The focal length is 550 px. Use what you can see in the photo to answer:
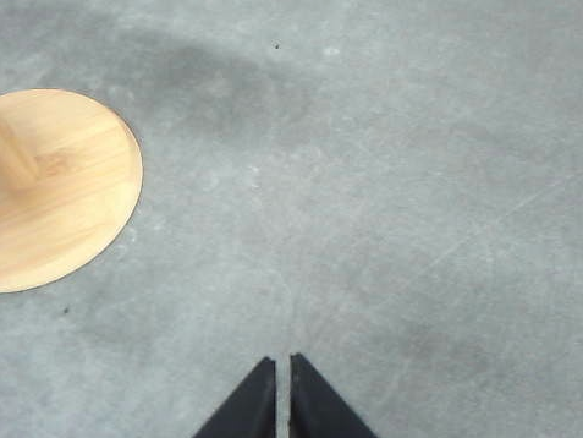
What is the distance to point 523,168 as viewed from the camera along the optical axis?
36.3 centimetres

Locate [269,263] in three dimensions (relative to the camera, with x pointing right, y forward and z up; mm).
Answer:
(-13, 333, -27)

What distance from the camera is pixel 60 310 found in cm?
32.1

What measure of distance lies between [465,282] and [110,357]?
0.680 ft

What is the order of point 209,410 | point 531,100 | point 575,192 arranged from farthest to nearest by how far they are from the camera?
point 531,100
point 575,192
point 209,410

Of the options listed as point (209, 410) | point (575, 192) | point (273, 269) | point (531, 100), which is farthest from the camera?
point (531, 100)

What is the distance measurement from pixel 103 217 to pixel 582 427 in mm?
291

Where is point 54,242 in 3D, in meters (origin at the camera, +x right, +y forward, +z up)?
(-0.142, 0.330, -0.014)

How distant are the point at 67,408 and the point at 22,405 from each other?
0.025 meters

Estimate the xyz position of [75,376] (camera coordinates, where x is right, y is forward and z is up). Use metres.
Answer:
(-0.119, 0.301, -0.087)

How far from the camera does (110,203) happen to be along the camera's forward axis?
344 mm

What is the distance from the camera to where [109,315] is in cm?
31.8

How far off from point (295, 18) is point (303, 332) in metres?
0.254

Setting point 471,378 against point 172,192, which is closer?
point 471,378

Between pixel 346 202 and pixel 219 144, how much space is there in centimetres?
9.7

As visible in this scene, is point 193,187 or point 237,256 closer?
point 237,256

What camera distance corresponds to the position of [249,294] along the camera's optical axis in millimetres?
323

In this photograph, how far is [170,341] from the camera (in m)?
0.309

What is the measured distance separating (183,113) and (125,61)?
70 mm

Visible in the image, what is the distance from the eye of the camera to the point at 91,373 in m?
0.301

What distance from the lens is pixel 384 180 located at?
361mm

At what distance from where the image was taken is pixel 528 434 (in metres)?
0.281

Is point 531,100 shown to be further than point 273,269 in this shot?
Yes
